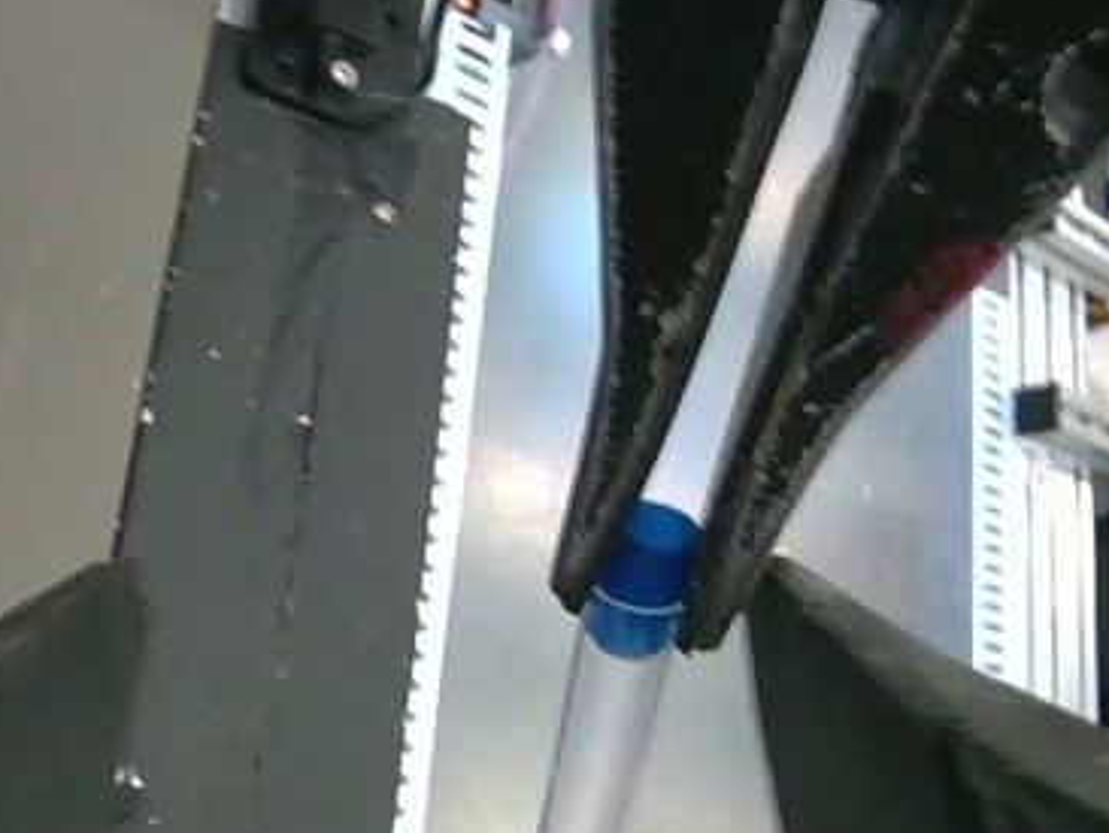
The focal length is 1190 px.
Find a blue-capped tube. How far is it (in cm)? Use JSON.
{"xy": [628, 634], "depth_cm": 13.8}
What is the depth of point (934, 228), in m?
0.095
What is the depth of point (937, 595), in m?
0.623
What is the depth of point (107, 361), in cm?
38.9
